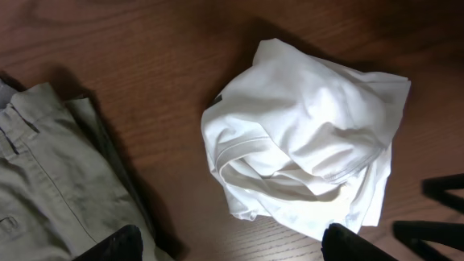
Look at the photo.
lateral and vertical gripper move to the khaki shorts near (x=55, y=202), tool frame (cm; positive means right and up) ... -19, -10
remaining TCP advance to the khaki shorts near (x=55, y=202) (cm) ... 15
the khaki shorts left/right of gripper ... left
